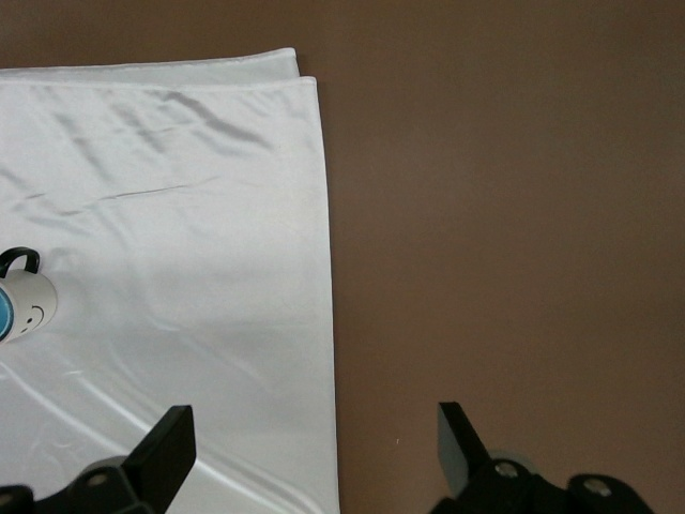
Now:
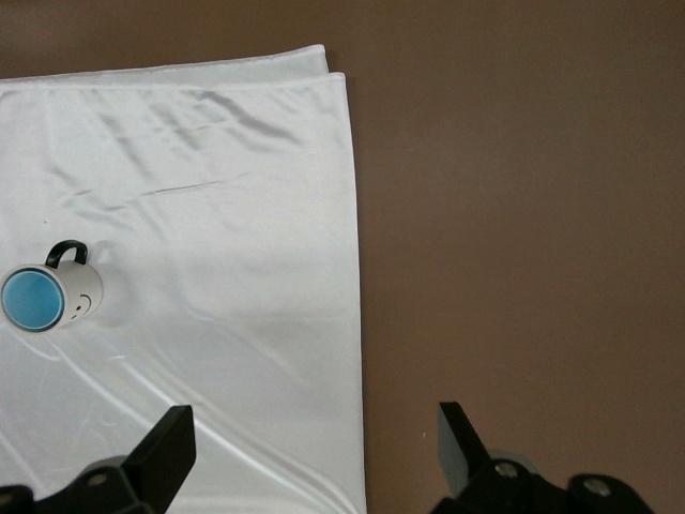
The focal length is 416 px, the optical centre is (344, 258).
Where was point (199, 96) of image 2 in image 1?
[164, 97]
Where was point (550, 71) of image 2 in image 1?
[516, 81]
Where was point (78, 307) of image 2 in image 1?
[29, 320]
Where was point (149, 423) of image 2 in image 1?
[111, 441]
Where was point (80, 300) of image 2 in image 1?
[32, 312]
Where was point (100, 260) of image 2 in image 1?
[54, 269]
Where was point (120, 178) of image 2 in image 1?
[77, 181]
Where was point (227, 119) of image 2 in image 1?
[194, 121]
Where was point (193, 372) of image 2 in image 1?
[157, 385]
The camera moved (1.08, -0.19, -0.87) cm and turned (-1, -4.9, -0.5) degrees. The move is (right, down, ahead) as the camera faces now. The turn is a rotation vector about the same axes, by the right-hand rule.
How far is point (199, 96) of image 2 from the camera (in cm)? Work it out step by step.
In image 1: (164, 97)
Lens distortion: small
Without the rotation = (164, 97) rotated by (1, 4.9, 0.5) degrees = (205, 93)
Shift in x = 205 − 199 = 6 px, too small to triangulate
Depth by eye ≈ 57.5 cm
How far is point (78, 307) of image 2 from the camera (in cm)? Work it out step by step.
In image 1: (29, 320)
Lens distortion: small
Without the rotation = (29, 320) rotated by (1, 4.9, 0.5) degrees = (82, 307)
Shift in x = 82 − 78 = 4 px, too small to triangulate
Depth by eye ≈ 56.7 cm
